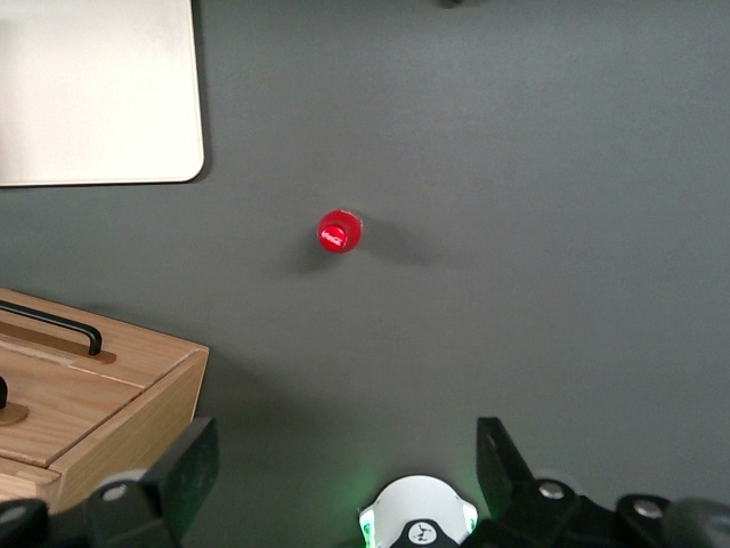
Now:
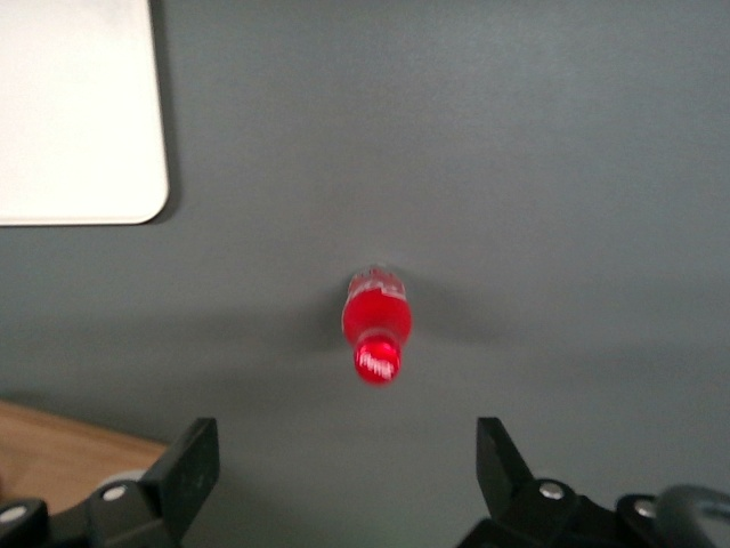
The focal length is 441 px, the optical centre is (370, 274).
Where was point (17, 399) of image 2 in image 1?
[96, 306]
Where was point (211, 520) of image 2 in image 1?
[228, 398]
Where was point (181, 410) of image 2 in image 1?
[209, 315]
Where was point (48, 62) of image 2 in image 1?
[128, 75]
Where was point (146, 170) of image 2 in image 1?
[189, 146]
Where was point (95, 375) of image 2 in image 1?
[149, 289]
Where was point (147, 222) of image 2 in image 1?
[188, 181]
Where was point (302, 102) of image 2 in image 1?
[293, 100]
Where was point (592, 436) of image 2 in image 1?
[499, 335]
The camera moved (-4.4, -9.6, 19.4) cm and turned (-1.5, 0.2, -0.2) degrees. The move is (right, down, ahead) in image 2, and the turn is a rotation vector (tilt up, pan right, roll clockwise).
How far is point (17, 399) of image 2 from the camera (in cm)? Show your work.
Match in image 1: (96, 306)
Lens distortion: small
Without the rotation = (96, 306) rotated by (1.5, -0.2, 0.2) degrees = (94, 294)
Parallax in y = 294 - 399 = -105 px
Pixels from centre = 294 - 274 = 20 px
Depth = (focal length * move down - pixels from centre * move ahead) / parallax = (441 * (-9.6) - 20 * 19.4) / (-105) = (-4233.6 - 388) / (-105) = -4621.6 / (-105) = 44.0 cm
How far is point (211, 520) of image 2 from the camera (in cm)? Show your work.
Match in image 1: (228, 398)
Lens distortion: small
Without the rotation = (228, 398) rotated by (1.5, -0.2, 0.2) degrees = (227, 385)
Parallax in y = 385 - 520 = -135 px
Pixels from centre = 385 - 274 = 111 px
Depth = (focal length * move down - pixels from centre * move ahead) / parallax = (441 * (-9.6) - 111 * 19.4) / (-135) = (-4233.6 - 2153.4) / (-135) = -6387 / (-135) = 47.3 cm
